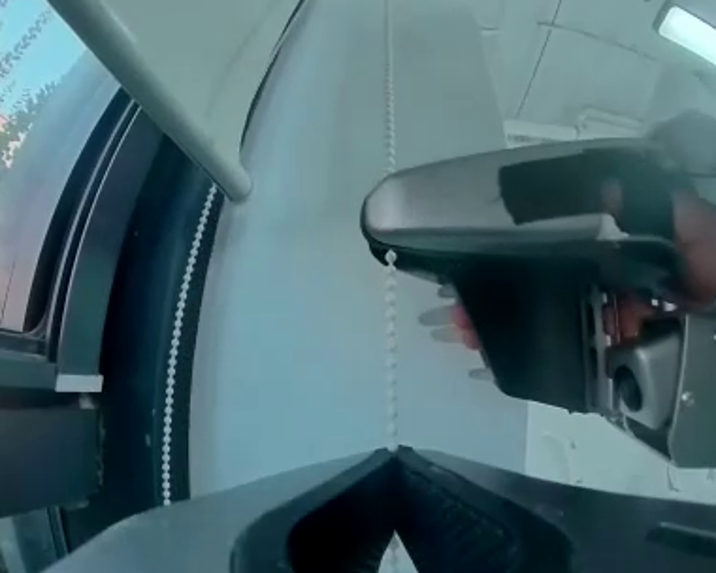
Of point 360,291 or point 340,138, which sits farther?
point 340,138

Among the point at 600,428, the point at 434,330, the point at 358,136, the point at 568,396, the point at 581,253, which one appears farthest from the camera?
the point at 600,428

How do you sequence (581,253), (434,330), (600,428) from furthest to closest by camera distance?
(600,428)
(434,330)
(581,253)

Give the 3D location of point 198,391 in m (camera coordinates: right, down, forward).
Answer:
(-0.115, 0.072, 0.183)

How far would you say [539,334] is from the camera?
99mm

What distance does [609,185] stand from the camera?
0.06 m

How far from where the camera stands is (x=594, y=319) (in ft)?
0.28

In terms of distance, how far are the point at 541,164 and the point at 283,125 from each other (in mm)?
237

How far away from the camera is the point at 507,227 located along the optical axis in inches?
2.97

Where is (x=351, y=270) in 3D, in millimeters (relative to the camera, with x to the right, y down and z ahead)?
(-4, -11, 187)

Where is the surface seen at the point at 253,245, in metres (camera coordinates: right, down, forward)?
(-0.078, -0.031, 0.209)

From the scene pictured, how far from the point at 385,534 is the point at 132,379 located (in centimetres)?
17.7

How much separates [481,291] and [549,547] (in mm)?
84

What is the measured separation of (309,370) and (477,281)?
118 millimetres

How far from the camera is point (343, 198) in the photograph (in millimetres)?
205

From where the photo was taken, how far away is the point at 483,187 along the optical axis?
0.261ft

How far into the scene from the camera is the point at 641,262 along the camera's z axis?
0.06 m

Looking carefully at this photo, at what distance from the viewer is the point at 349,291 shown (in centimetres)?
18.3

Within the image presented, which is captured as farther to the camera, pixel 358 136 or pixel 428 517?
pixel 358 136

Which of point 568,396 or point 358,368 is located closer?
point 568,396

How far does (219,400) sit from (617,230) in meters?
0.23

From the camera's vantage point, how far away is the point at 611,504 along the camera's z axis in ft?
0.13

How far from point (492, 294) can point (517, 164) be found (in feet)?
0.16
